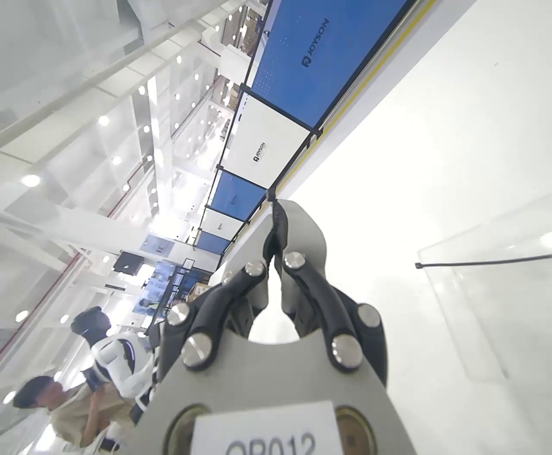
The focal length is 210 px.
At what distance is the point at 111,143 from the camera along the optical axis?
6260 mm

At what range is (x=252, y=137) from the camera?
273.1cm

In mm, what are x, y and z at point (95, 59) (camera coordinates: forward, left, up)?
(5597, 5404, 4625)

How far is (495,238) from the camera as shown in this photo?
16.6 centimetres

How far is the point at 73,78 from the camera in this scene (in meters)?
5.285

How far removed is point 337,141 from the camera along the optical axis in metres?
1.989

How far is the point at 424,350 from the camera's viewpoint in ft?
0.589

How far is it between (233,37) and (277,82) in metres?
9.290

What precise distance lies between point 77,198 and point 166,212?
2.506 meters

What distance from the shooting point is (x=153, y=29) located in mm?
6623

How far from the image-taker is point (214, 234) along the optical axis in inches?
196.11

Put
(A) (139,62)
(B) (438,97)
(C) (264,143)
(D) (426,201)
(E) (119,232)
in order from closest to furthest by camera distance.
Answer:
(D) (426,201)
(B) (438,97)
(C) (264,143)
(E) (119,232)
(A) (139,62)

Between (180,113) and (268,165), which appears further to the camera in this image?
(180,113)

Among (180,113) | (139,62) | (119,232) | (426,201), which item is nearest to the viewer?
(426,201)

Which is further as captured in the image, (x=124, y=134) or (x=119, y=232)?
(x=124, y=134)

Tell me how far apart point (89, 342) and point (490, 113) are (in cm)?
216.3

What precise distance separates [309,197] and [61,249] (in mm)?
9449

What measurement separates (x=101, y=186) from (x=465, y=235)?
352.37 inches

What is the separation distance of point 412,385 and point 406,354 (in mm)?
24

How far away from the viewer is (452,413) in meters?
0.147

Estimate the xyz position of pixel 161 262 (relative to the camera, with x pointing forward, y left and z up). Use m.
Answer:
(5.185, 3.183, -1.211)

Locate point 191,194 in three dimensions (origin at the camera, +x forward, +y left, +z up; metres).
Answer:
(7.813, 3.538, 0.949)

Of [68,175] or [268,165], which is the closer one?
[268,165]
